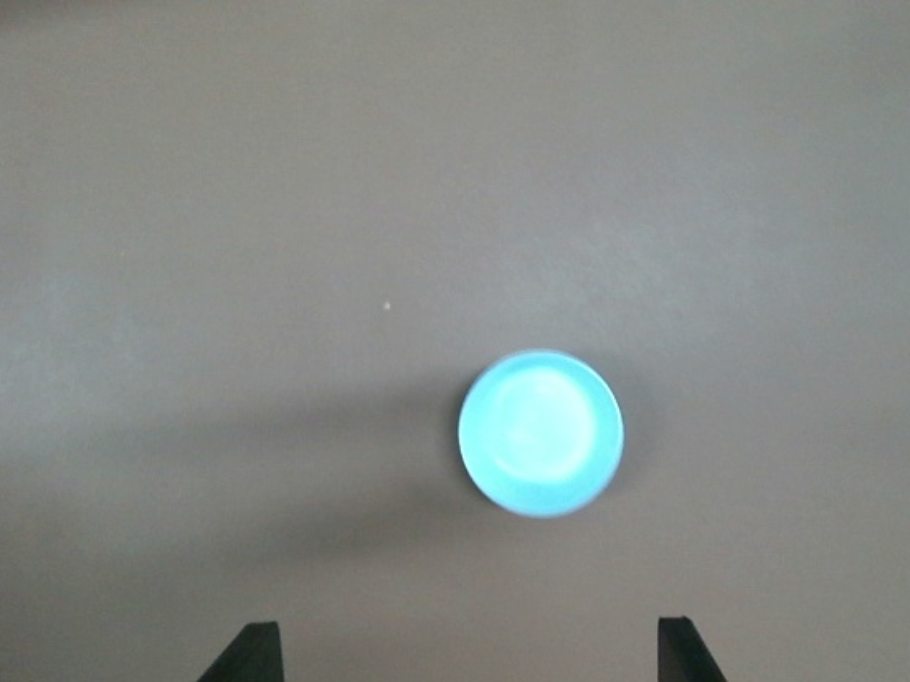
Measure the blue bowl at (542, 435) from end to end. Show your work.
Physical size ≈ 12.8 cm
Opposite edges: (540, 350), (540, 517)
Size in pixels = 517 − 350 = 167 px
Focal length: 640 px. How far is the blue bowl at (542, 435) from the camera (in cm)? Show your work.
Depth = focal length × physical size / size in pixels = 640 × 12.8 / 167 = 49.1 cm
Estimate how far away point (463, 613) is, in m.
0.53
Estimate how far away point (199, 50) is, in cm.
48.5
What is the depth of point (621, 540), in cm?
52.1
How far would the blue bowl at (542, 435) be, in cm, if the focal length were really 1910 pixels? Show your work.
Depth = focal length × physical size / size in pixels = 1910 × 12.8 / 167 = 146.4 cm
